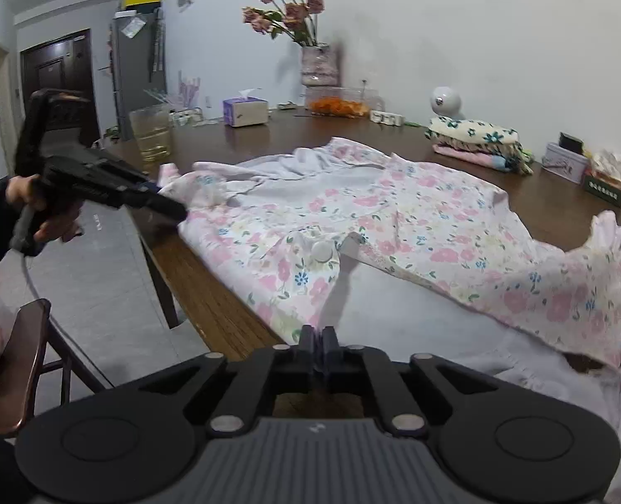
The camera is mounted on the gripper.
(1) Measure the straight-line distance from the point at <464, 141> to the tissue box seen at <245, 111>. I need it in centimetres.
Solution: 55.5 centimetres
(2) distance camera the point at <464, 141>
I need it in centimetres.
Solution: 49.9 centimetres
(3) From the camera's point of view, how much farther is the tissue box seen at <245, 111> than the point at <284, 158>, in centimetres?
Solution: 29.6 centimetres
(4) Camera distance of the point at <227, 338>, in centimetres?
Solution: 18.5 centimetres
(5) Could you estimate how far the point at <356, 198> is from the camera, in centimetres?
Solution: 33.9 centimetres
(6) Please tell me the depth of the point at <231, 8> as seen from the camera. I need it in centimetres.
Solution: 137.5 centimetres
